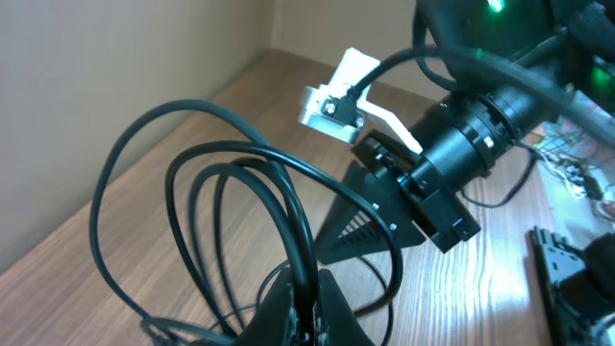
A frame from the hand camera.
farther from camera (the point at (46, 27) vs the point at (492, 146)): the point at (46, 27)
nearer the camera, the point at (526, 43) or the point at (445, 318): the point at (526, 43)
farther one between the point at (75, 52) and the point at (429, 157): the point at (75, 52)
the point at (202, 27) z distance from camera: 0.624 meters
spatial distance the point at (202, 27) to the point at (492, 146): 0.607 meters
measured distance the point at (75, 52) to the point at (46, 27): 0.044 meters
